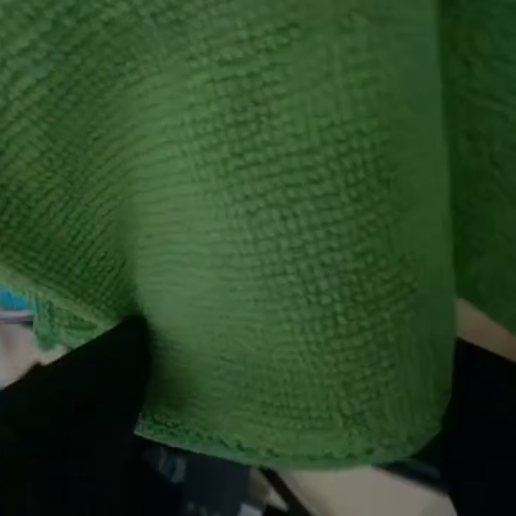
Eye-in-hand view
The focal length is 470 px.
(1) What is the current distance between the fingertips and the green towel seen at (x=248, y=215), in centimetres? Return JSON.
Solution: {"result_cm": 4.3}
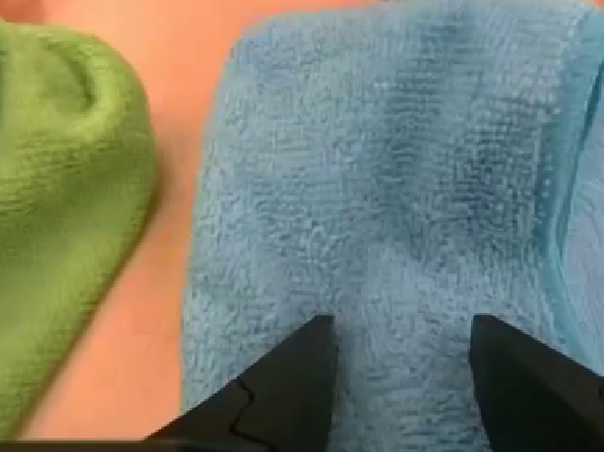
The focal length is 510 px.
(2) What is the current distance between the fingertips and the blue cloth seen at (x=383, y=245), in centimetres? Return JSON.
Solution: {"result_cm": 2.1}
